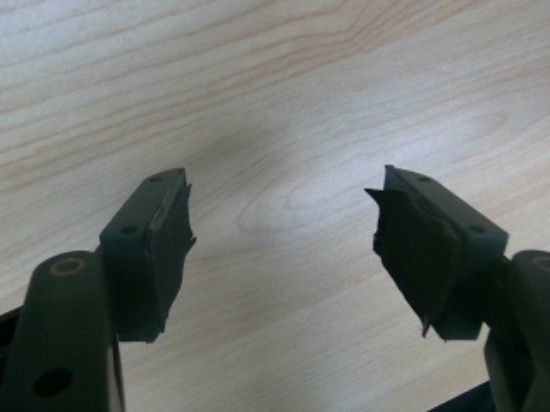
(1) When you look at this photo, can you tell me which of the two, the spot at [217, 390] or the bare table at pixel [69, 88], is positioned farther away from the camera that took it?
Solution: The spot at [217, 390].
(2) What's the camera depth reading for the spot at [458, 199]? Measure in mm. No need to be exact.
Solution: 92 millimetres.
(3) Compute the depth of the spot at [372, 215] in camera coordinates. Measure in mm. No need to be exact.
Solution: 163 millimetres.
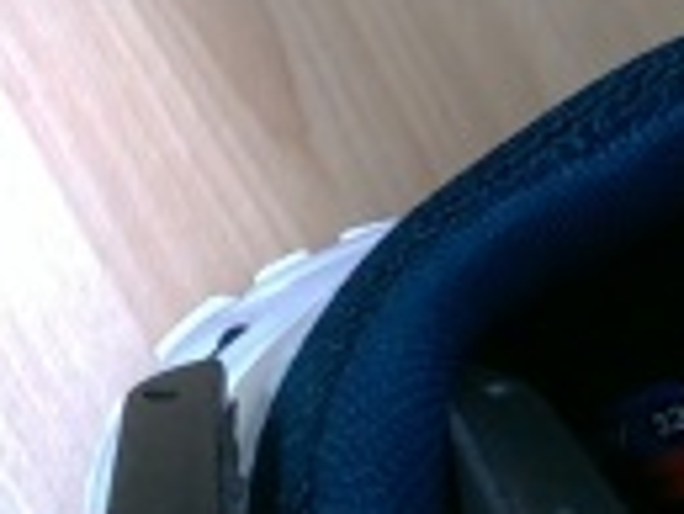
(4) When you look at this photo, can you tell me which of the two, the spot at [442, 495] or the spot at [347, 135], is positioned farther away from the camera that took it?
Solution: The spot at [347, 135].
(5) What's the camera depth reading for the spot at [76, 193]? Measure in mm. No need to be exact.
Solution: 195 millimetres.
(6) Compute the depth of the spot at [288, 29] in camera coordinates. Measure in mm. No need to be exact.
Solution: 198 millimetres.
